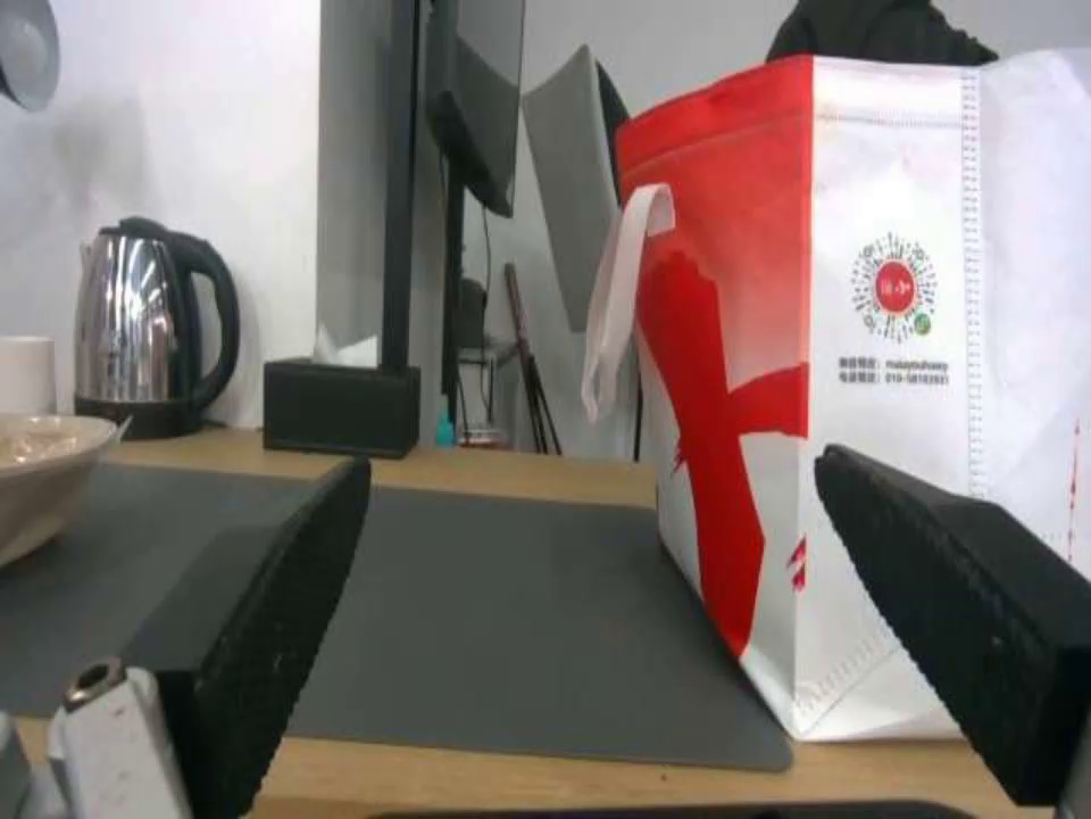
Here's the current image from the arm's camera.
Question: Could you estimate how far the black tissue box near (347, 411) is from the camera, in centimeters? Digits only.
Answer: 79.3

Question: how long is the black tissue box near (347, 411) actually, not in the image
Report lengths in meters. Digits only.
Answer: 0.216

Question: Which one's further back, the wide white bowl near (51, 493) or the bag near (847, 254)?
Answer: wide white bowl

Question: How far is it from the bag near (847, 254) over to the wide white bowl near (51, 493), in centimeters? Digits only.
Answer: 53.1

